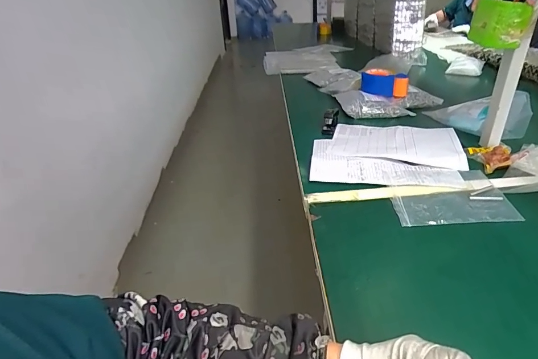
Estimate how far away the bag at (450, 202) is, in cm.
59.4
